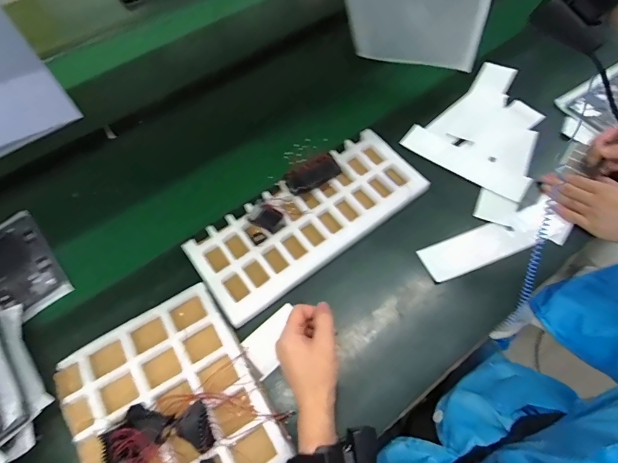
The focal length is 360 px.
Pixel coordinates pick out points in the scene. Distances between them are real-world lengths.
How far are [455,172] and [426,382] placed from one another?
1.147 feet

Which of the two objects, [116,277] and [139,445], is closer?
[139,445]

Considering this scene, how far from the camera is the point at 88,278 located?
648mm

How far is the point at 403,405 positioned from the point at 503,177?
40.3cm

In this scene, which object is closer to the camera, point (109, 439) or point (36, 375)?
point (109, 439)

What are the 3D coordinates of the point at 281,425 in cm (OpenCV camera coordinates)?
(-3.3, 23.2, 43.5)

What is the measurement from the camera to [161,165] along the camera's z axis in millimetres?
727

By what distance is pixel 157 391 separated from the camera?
0.45m

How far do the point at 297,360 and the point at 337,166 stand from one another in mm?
313

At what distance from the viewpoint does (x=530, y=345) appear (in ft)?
3.72

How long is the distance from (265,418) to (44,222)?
0.52m

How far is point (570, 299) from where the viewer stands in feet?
2.21

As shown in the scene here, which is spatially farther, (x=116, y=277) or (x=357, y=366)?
(x=116, y=277)

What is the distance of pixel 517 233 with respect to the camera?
54.8cm

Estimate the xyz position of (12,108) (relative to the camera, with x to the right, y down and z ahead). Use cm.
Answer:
(-45.1, -18.8, 55.5)

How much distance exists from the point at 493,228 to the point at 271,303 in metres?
0.36

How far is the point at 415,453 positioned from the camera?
0.50 meters

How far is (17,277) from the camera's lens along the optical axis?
571mm

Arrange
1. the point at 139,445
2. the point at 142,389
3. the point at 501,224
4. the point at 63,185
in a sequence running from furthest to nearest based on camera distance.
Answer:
the point at 63,185, the point at 501,224, the point at 142,389, the point at 139,445

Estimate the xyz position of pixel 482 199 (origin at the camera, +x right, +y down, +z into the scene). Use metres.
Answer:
(0.284, -0.052, 0.597)

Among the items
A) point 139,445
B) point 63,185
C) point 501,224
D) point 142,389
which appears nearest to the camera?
point 139,445

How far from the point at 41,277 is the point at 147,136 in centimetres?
31.5

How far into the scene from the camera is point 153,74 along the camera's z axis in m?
0.88
